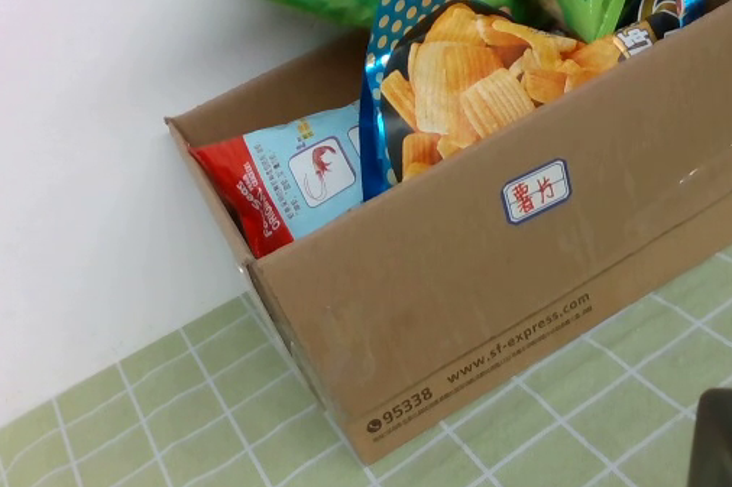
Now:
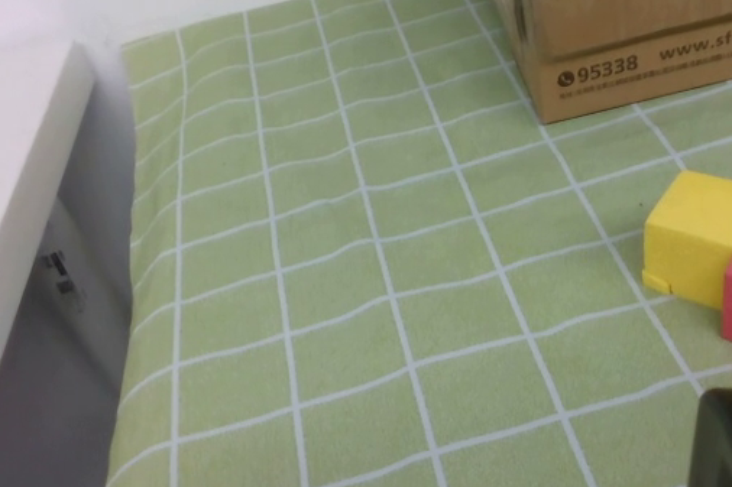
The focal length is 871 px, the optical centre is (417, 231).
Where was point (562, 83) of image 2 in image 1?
[371, 429]
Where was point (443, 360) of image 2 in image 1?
out of view
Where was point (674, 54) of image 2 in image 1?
[460, 375]
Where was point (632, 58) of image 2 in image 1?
[426, 390]
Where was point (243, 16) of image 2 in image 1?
[53, 404]
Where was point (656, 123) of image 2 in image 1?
[463, 440]
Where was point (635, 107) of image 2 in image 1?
[443, 425]
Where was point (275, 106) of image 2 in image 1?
out of view
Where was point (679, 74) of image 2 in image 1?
[469, 387]
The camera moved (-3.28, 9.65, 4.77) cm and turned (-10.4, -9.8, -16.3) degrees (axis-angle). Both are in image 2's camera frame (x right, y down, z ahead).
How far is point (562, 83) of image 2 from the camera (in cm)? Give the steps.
Same point in image 1: (371, 429)
Lens distortion: small
Without the rotation = (371, 429) rotated by (10.4, 9.8, 16.3) degrees = (488, 270)
Parallax in y = 270 - 83 = 187 px
Pixels from centre = 270 - 231 = 39 px
Depth = (focal length * move down - pixels from centre * move ahead) / parallax = (871 * 9.65 - 39 * 4.77) / 187 = (8405.15 - 186.03) / 187 = 8219.12 / 187 = 44.0 cm
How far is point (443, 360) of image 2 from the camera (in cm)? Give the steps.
Same point in image 1: out of view, so can't triangulate
Estimated depth: about 34.9 cm
